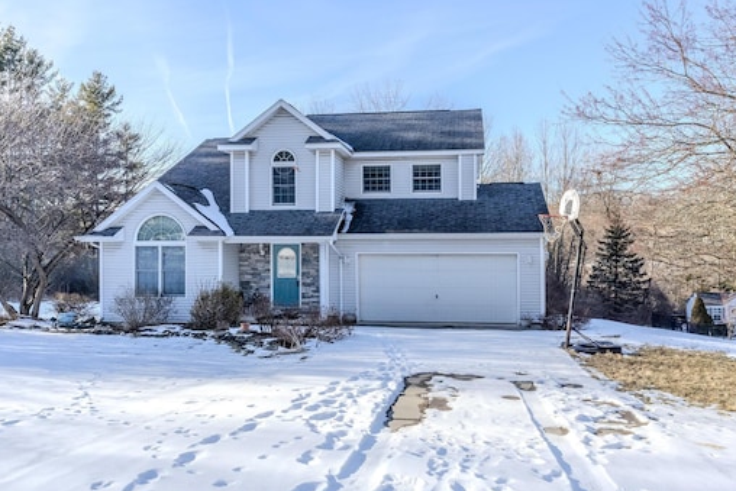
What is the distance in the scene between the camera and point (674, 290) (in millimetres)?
30996

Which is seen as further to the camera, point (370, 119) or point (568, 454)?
point (370, 119)

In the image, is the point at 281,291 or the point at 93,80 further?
the point at 93,80

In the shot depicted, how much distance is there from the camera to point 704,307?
91.9ft

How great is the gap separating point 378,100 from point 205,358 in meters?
24.5

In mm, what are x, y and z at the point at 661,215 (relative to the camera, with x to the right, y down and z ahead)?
(5208, -543, 8994)

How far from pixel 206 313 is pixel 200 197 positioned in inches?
174

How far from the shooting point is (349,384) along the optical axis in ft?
23.1

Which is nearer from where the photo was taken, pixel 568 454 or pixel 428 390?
pixel 568 454

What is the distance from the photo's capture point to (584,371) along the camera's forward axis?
8.20m

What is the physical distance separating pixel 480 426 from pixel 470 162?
38.7 feet

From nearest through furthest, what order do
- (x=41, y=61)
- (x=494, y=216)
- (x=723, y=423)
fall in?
1. (x=723, y=423)
2. (x=494, y=216)
3. (x=41, y=61)

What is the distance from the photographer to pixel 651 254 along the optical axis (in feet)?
31.6

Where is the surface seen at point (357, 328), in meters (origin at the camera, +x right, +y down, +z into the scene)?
(-0.27, 2.15, 13.54)

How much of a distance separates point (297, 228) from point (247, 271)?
2254 mm

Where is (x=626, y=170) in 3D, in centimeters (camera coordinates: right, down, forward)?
(461, -134, 904)

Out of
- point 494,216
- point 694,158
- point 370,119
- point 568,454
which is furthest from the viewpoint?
point 370,119

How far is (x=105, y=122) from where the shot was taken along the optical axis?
81.7ft

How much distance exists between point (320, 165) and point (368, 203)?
1.98m

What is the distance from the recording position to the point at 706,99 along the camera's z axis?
27.0ft

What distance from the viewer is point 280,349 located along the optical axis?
1011 cm

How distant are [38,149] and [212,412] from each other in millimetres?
13415

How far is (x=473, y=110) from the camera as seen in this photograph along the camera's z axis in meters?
18.3
